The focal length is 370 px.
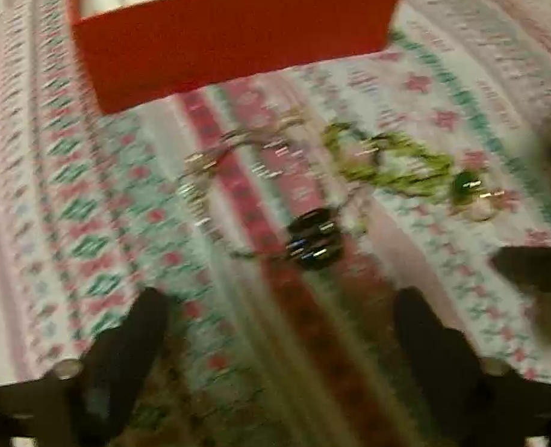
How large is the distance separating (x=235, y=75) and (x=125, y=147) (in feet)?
0.228

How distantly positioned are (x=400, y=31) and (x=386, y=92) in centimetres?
7.2

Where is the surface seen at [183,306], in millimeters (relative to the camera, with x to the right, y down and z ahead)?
(-34, 31, 132)

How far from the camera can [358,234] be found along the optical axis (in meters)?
0.153

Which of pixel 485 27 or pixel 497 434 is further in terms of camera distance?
pixel 485 27

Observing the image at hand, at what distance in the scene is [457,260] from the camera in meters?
0.148

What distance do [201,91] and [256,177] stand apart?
5.9 centimetres

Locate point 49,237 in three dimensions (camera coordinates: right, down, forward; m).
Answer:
(-0.096, 0.008, 0.137)

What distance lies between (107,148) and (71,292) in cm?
6.8

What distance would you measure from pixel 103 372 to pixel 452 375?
81mm

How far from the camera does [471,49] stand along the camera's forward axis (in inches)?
8.57

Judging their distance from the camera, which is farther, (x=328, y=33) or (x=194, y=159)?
(x=328, y=33)

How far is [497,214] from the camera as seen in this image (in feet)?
0.532

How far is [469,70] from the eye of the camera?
20.7 centimetres

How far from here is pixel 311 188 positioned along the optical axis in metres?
0.162

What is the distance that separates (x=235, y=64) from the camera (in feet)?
0.584

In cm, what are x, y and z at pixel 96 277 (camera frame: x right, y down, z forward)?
(-7.0, 2.2, 13.3)

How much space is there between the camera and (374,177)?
0.166 metres

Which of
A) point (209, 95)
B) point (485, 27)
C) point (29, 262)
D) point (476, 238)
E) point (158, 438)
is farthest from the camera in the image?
point (485, 27)

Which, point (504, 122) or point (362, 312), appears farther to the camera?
point (504, 122)

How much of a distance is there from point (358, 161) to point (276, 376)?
10.3 centimetres

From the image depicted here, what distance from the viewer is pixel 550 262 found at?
114 millimetres

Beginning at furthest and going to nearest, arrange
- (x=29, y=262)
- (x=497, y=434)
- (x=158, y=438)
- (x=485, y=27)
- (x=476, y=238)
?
(x=485, y=27), (x=476, y=238), (x=29, y=262), (x=158, y=438), (x=497, y=434)
